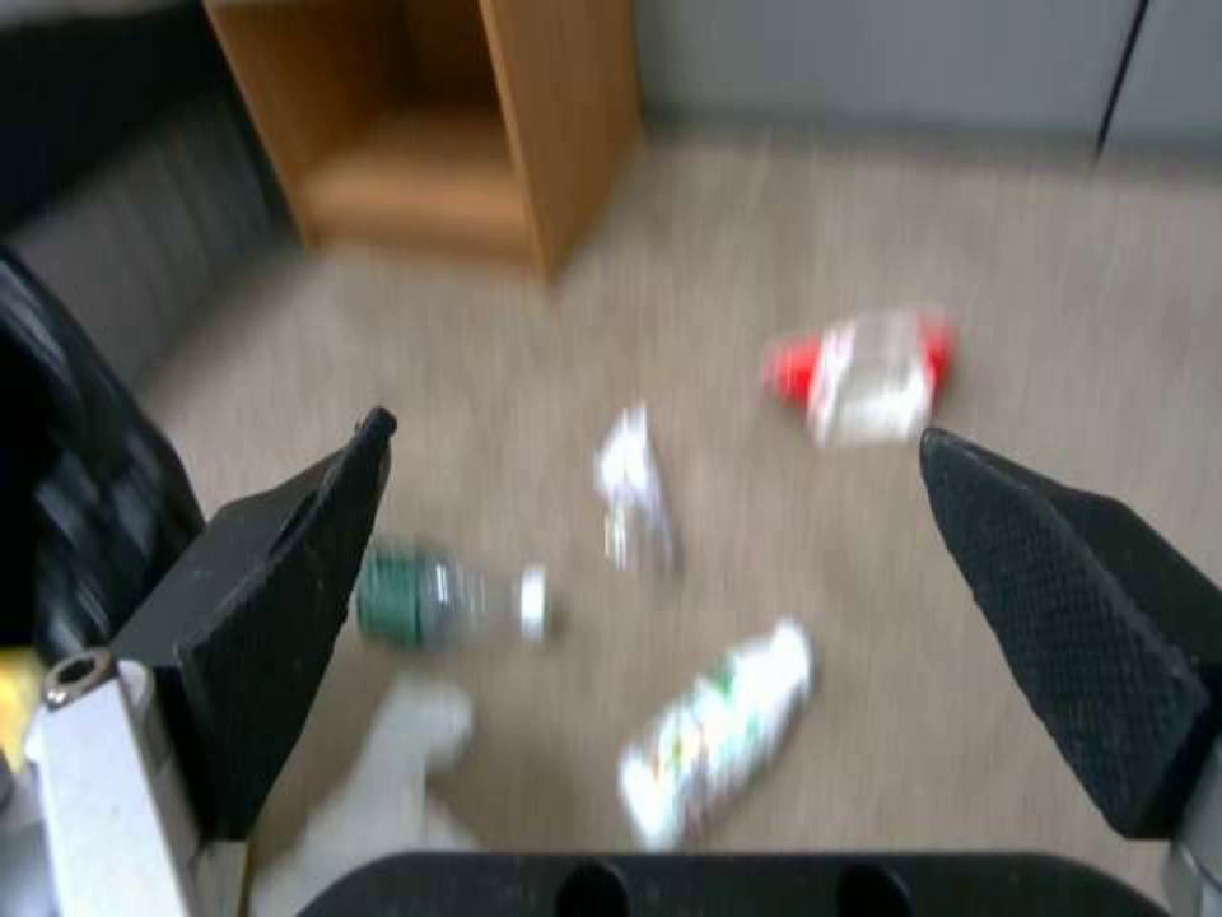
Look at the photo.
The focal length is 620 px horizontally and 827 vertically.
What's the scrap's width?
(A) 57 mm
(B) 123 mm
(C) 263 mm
A

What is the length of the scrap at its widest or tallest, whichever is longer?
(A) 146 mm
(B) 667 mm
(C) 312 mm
A

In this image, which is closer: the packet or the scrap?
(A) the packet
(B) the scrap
A

